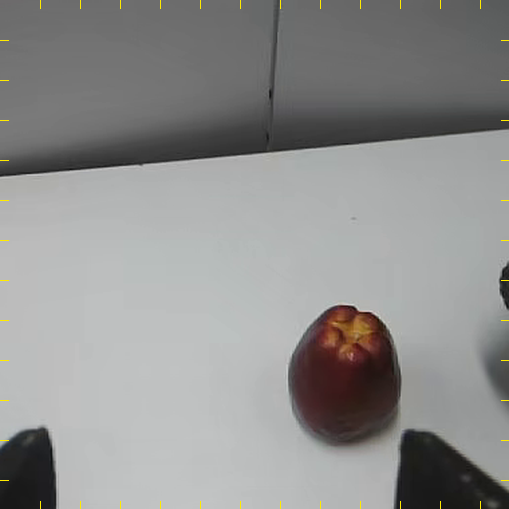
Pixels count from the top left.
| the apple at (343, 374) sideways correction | right by 0.075 metres |
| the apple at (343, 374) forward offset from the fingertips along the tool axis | 0.245 metres |
